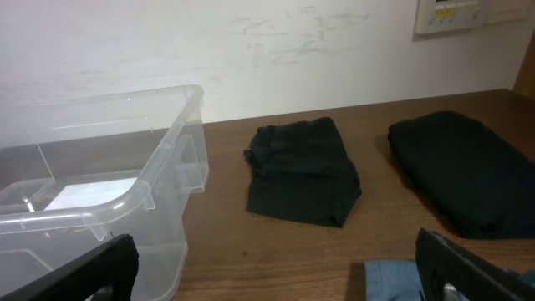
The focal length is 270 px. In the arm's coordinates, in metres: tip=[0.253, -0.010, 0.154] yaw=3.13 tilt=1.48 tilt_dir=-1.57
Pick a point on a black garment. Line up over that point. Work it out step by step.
Black garment: at (305, 183)
Where the gripper would land: below the image
Error right in the image ≈ 0.035 m
Error up in the image ≈ 0.222 m
Image right, in the arm's axes = (cos(yaw), sin(yaw)) = (cos(3.13), sin(3.13)) = (-1.000, 0.012)
Image up, in the arm's axes = (-sin(yaw), cos(yaw)) = (-0.012, -1.000)
Move = error right × image right + error up × image up = 0.035 × (-1.000, 0.012) + 0.222 × (-0.012, -1.000) = (-0.038, -0.222) m
Target = tip + move = (0.253, -0.010) + (-0.038, -0.222) = (0.215, -0.232) m
Length of the move = √((-0.038)² + (-0.222)²) = 0.225 m
Lined up already (within 0.02 m)? 0.225 ≥ 0.02, so no
